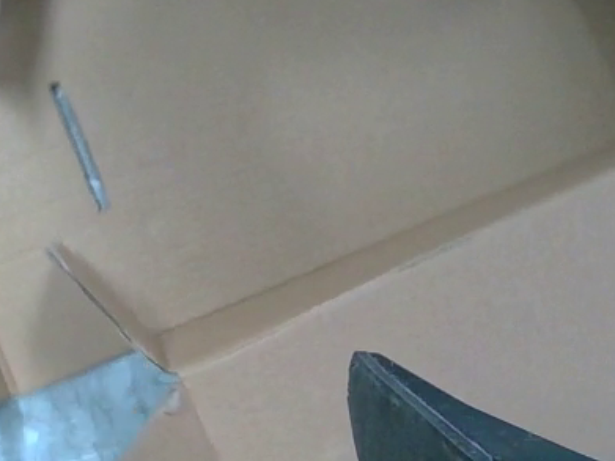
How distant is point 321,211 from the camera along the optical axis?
0.981ft

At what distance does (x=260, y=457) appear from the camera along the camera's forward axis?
22.7cm

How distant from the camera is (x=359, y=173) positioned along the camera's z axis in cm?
30.5

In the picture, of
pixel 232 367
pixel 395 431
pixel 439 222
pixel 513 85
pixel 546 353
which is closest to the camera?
pixel 395 431

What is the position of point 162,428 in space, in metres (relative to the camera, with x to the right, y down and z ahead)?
(-0.059, 0.081, 0.268)

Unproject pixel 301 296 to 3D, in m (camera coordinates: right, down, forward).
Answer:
(-0.003, 0.025, 0.262)

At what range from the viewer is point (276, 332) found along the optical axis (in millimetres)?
234

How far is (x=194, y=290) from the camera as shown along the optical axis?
283 millimetres

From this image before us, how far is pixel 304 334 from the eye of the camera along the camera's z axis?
0.235 m

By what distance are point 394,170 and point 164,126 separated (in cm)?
10.1

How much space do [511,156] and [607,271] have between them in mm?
77

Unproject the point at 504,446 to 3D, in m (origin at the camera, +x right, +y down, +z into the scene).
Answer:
(0.025, 0.028, 0.093)

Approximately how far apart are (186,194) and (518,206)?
129 mm

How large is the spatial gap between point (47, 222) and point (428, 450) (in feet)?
0.719

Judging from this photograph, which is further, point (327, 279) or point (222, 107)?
point (222, 107)

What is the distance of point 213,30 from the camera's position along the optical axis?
30.6cm

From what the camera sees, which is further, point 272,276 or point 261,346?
point 272,276

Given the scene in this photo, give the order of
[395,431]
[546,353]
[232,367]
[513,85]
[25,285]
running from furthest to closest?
[513,85] > [25,285] > [546,353] > [232,367] > [395,431]

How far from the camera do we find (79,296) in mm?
275

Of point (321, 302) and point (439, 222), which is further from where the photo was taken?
point (439, 222)

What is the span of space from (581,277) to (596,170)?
42mm

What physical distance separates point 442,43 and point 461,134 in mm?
42

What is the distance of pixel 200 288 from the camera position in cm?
28.4
